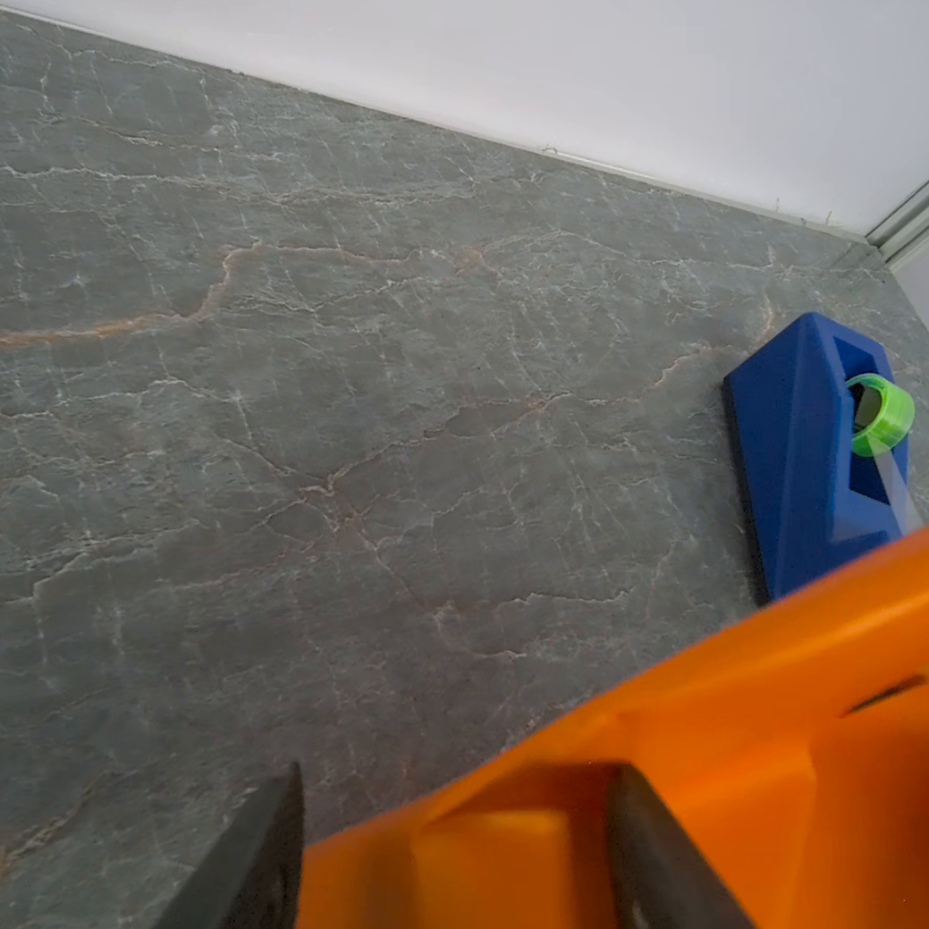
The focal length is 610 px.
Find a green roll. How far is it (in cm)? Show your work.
Position in the image: (885, 407)
Opposite edges: (878, 374), (885, 449)
Size in the image = √((885 - 878)² + (449 - 374)²) = 75 px
True size ≈ 3.7 cm
Distance = focal length × true size / size in the image = 610 × 3.7 / 75 = 30.1 cm
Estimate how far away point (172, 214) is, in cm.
28.7
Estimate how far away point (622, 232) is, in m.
0.430
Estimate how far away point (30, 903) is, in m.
0.163
